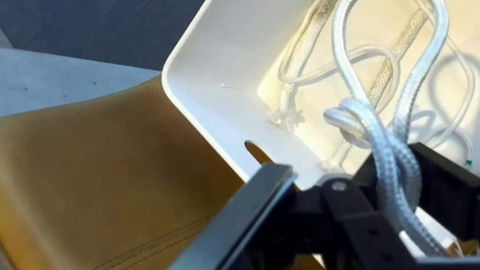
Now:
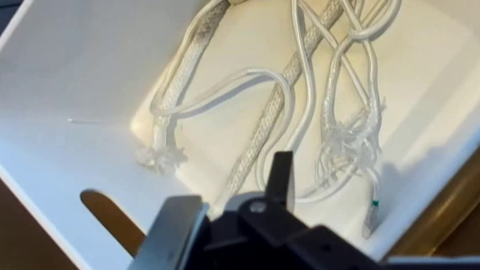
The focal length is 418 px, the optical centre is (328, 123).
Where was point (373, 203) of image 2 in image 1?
[467, 161]
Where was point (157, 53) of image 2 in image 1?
[285, 31]
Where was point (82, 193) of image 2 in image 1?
[245, 142]
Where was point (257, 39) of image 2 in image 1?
[368, 19]
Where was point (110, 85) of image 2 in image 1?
[251, 57]
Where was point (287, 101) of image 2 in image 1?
[395, 74]
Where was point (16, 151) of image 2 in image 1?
[200, 109]
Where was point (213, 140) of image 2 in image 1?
[329, 104]
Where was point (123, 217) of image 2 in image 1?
[273, 161]
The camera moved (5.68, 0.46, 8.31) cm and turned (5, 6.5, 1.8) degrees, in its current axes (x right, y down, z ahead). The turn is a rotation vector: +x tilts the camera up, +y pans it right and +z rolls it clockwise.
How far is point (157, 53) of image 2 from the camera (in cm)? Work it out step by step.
Match in image 1: (285, 31)
Lens distortion: small
With the camera's turn undone = (285, 31) rotated by (-5, -6.5, -1.8) degrees = (235, 69)
Disparity in x = 235 - 157 = 78 px
Pixels from centre = 235 - 328 = -93 px
Depth = (focal length * move right - pixels from centre * move ahead) / disparity = (418 * 5.68 - (-93) * 8.31) / 78 = (2374.24 - (-772.83)) / 78 = 3147.07 / 78 = 40.3 cm
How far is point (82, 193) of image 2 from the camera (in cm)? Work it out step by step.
Match in image 1: (245, 142)
Lens distortion: small
With the camera's turn undone = (245, 142) rotated by (-5, -6.5, -1.8) degrees = (195, 183)
Disparity in x = 195 - 82 = 113 px
Pixels from centre = 195 - 328 = -133 px
Depth = (focal length * move right - pixels from centre * move ahead) / disparity = (418 * 5.68 - (-133) * 8.31) / 113 = (2374.24 - (-1105.23)) / 113 = 3479.47 / 113 = 30.8 cm
